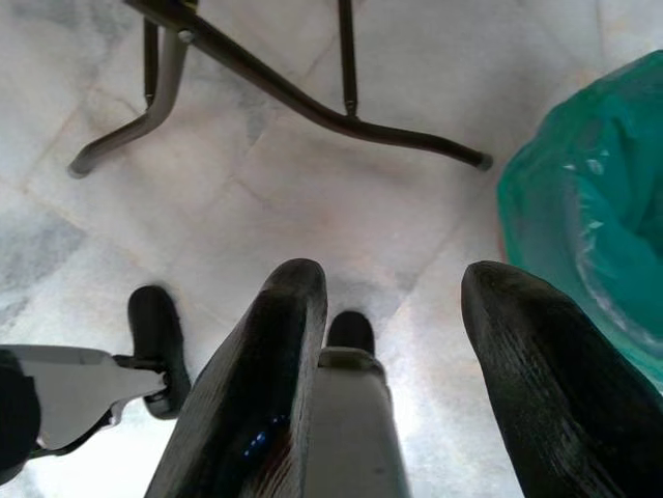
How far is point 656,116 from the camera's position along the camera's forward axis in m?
0.367

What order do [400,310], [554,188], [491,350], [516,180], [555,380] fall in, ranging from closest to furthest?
[555,380]
[491,350]
[554,188]
[516,180]
[400,310]

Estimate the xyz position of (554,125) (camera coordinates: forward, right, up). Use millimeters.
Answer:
(385, 208, 112)

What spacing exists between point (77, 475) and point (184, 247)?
380mm

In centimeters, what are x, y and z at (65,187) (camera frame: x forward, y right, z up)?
(65.5, -42.0, 9.1)

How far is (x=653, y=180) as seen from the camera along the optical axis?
40.5 centimetres

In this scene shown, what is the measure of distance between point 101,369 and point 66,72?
51.0cm

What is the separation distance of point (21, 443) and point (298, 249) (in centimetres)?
40.0

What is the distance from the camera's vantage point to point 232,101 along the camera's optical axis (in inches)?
25.65

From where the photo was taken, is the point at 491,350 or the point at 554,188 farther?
the point at 554,188

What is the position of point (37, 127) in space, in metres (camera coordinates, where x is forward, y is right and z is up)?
(0.663, -0.470, 0.189)

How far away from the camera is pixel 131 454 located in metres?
0.626

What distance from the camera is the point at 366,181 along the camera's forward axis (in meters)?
0.639

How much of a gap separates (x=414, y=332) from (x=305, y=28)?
499mm

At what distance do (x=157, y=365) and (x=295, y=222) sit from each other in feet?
0.923

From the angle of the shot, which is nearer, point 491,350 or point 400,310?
point 491,350

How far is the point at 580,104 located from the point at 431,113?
285mm

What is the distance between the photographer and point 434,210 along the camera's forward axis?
63.4 cm

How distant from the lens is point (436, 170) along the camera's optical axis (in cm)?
63.7

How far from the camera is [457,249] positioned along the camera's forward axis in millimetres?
629

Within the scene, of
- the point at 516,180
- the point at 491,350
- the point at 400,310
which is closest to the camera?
the point at 491,350

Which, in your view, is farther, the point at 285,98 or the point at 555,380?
the point at 285,98

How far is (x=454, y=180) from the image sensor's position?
636 mm
